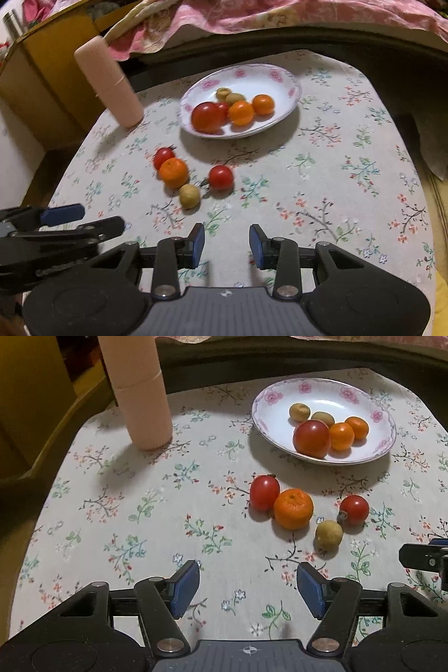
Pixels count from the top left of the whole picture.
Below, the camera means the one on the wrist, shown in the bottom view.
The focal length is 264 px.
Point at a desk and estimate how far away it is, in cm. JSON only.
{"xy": [127, 498], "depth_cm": 26.3}
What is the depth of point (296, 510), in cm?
22.0
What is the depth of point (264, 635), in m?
0.184
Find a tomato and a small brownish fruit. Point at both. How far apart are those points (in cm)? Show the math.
Tomato: at (263, 492), depth: about 23.5 cm
Small brownish fruit: at (329, 535), depth: about 21.3 cm
Difference in the image plane: about 6.5 cm
Depth difference = 23.5 - 21.3 = 2.2 cm
Total distance = sqrt(difference in the image plane^2 + depth difference^2) = sqrt(6.5^2 + 2.2^2) = 6.9 cm
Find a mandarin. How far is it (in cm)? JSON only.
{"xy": [293, 508], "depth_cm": 22.1}
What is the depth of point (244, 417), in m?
0.341
